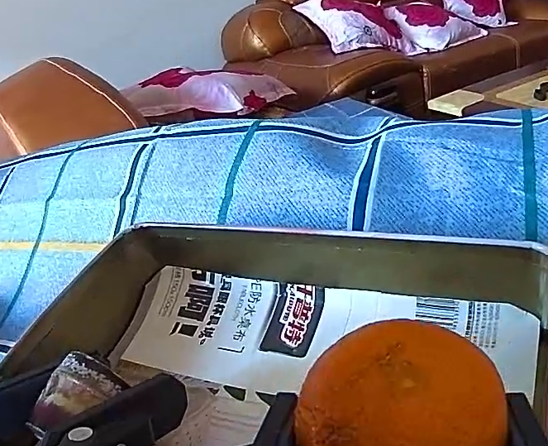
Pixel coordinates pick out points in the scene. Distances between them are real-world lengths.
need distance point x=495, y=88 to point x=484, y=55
roughly 0.85 m

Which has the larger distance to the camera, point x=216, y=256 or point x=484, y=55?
point x=484, y=55

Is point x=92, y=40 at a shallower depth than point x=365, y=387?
no

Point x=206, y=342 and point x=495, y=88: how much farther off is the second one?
roughly 1.18 m

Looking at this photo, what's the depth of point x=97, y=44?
roughly 2.19 m

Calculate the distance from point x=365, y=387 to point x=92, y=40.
roughly 2.43 m

